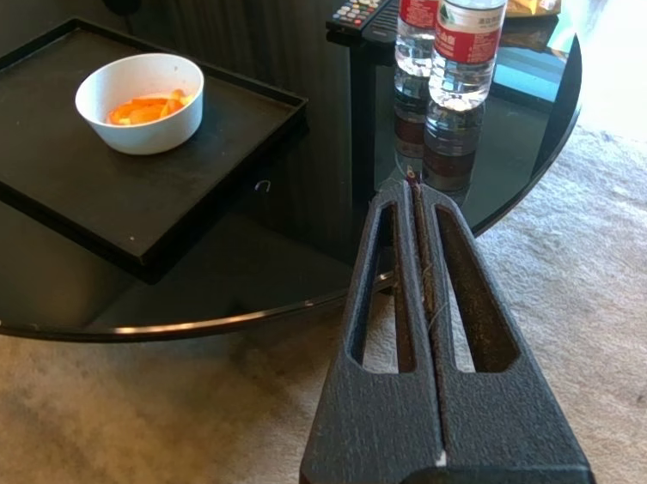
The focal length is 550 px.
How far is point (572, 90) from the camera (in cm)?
61.5
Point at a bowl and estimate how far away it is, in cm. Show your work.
Pixel: (150, 74)
Opposite edges: (76, 104), (203, 104)
Size in the image = 203 − 76 = 127 px
Physical size ≈ 12.2 cm
Distance = focal length × physical size / size in the image = 550 × 12.2 / 127 = 52.8 cm
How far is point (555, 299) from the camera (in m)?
0.95
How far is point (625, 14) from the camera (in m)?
1.63
